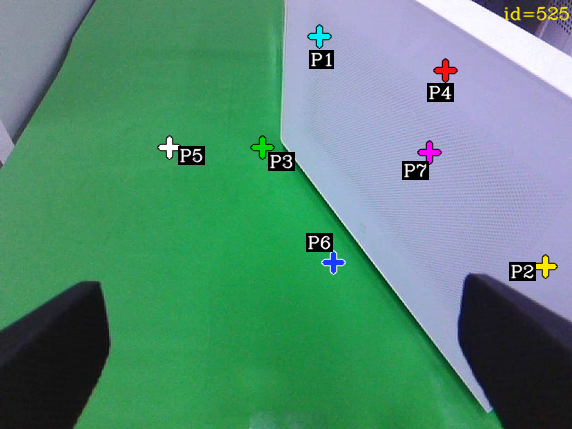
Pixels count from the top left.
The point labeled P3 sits 21 in from the camera.
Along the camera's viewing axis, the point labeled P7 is 11 in out.
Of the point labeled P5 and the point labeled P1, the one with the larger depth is the point labeled P5.
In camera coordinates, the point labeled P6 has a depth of 16 in.
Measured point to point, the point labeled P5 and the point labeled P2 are 16 in apart.
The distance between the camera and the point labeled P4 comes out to 10 in.
